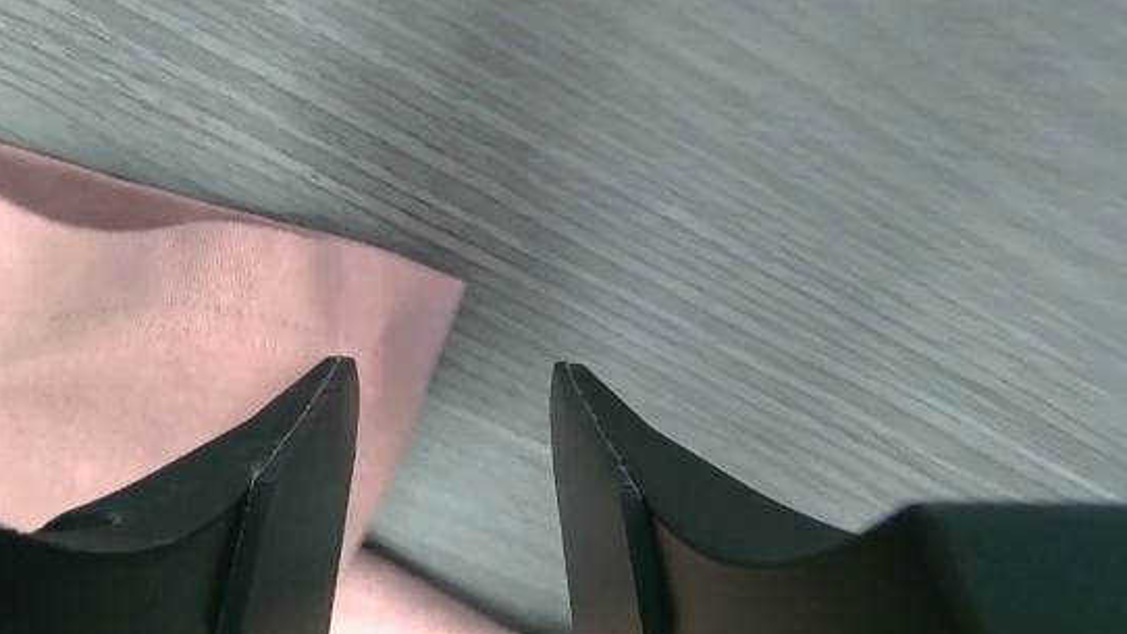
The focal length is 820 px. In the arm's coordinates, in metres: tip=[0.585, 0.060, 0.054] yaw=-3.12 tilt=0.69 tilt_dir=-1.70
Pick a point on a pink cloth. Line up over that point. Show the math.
Pink cloth: pixel (30, 327)
Spot straight below the gripper: (437, 343)
Offset right in the picture ≈ -0.082 m
Offset up in the picture ≈ 0.005 m
Picture right, in the arm's axes = (cos(yaw), sin(yaw)) = (cos(-3.12), sin(-3.12)) = (-1.000, -0.022)
Picture up, in the arm's axes = (-sin(yaw), cos(yaw)) = (0.022, -1.000)
Move = offset right × picture right + offset up × picture up = -0.082 × (-1.000, -0.022) + 0.005 × (0.022, -1.000) = (0.082, -0.003) m
Goal = tip + move = (0.585, 0.060) + (0.082, -0.003) = (0.667, 0.057) m
Length of the move = √(0.082² + (-0.003)²) = 0.082 m
Already lined up (within 0.02 m)? 0.082 ≥ 0.02, so no
